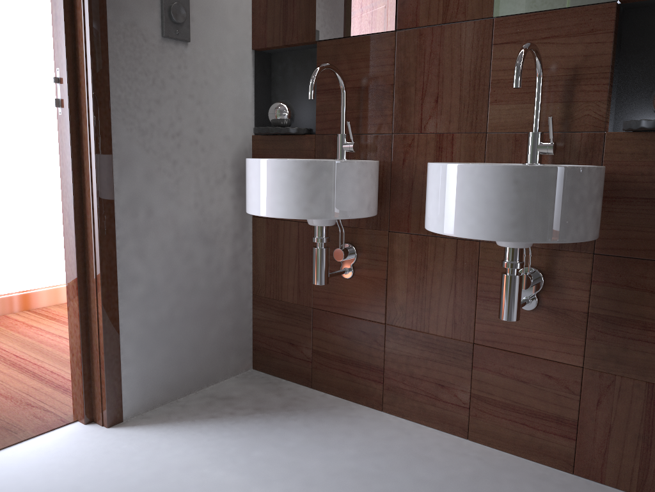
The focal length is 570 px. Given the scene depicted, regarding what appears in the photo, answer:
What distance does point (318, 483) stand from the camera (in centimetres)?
154

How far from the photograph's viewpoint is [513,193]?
1217 millimetres

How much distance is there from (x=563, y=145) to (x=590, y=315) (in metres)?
0.46

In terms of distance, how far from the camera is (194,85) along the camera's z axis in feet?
6.43

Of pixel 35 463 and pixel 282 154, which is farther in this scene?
pixel 282 154

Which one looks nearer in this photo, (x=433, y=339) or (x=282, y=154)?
(x=433, y=339)

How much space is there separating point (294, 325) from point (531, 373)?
2.96 feet

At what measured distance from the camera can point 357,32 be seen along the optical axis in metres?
1.86

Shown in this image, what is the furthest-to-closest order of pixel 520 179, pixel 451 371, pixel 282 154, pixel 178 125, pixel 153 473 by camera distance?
pixel 282 154 → pixel 178 125 → pixel 451 371 → pixel 153 473 → pixel 520 179

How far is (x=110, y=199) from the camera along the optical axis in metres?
1.75

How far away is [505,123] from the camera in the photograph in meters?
1.61

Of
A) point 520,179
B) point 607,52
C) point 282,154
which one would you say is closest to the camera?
point 520,179

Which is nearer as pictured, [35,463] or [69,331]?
[35,463]

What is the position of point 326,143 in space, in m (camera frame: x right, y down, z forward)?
(0.00, -0.36, 1.99)

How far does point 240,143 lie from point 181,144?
0.28 m

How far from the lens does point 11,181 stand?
302 centimetres

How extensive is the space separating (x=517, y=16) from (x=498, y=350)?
3.12ft

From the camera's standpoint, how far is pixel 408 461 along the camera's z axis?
1.66 m

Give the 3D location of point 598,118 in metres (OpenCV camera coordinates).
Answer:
(0.70, -0.33, 1.46)

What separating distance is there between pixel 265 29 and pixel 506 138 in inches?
39.9

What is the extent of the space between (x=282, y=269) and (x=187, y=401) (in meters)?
0.59

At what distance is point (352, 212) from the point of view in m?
1.64

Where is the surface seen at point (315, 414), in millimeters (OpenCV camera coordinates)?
(-43, 579, 1957)
